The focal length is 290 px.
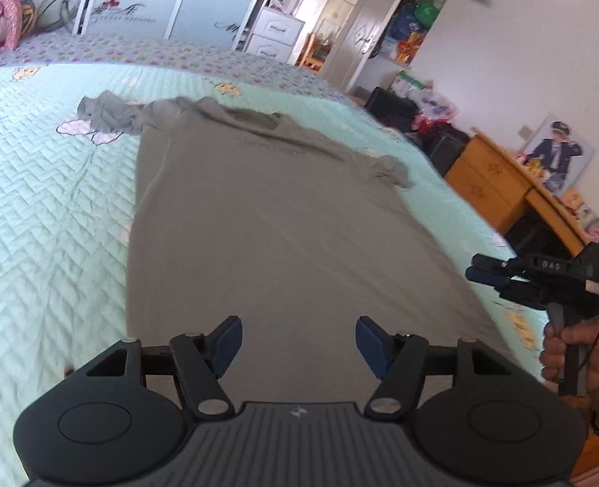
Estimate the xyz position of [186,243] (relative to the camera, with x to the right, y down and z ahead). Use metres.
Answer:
(-0.101, 0.000, 0.249)

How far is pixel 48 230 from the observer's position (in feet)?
0.63

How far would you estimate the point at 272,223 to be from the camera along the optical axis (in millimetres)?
319

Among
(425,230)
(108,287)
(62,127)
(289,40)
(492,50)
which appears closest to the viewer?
(108,287)

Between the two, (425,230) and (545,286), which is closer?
(545,286)

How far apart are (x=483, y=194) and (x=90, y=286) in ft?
5.14

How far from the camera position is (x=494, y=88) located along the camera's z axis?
153.4 cm

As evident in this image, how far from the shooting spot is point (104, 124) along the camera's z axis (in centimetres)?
33.3

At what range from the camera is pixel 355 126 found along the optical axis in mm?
841

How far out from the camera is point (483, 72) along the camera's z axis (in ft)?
5.20

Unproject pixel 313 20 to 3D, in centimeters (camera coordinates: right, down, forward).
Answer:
(22.5, -348.0, 361.2)

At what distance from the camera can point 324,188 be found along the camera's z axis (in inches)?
17.09

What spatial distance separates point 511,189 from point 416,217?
3.352ft

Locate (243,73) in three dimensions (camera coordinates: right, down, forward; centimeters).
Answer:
(-19.0, -58.7, 87.8)

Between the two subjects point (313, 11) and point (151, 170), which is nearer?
point (151, 170)

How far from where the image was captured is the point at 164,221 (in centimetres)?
25.5

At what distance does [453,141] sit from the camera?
1328 mm

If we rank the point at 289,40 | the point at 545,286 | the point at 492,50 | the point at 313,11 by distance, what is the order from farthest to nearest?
the point at 313,11 > the point at 289,40 > the point at 492,50 > the point at 545,286

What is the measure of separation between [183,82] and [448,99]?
2050 mm

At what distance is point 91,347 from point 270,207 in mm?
243

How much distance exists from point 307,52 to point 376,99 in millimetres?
3083

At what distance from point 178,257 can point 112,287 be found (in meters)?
0.06

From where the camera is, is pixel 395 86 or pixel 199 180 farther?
pixel 395 86
